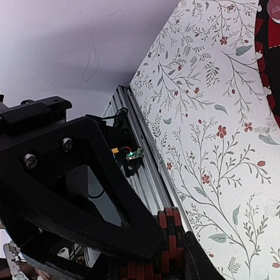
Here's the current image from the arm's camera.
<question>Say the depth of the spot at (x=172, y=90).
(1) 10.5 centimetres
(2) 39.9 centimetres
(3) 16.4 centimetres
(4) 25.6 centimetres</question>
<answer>2</answer>
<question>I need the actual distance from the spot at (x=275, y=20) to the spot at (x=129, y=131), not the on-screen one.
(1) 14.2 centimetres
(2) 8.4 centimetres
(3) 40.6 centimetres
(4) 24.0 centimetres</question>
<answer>3</answer>
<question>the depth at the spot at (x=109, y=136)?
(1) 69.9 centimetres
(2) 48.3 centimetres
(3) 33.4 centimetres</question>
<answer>2</answer>
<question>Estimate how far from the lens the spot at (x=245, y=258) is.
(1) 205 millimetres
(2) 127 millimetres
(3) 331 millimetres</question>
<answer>1</answer>
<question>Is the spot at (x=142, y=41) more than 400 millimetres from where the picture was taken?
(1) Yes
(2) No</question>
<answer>1</answer>
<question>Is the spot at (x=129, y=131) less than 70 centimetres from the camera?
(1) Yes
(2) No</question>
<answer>1</answer>
